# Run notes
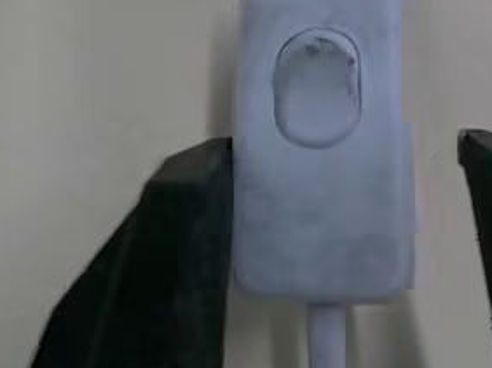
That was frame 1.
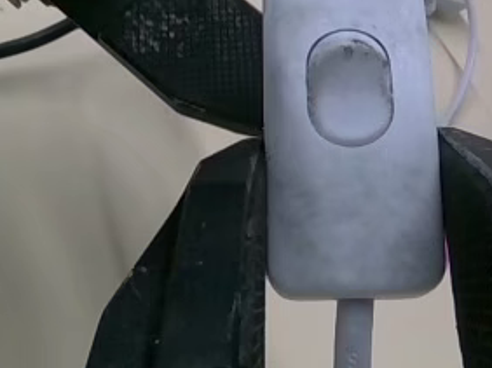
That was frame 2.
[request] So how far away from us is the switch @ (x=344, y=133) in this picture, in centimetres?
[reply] 9.4 centimeters
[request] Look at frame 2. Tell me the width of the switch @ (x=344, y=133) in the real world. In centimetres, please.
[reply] 1.2 centimeters
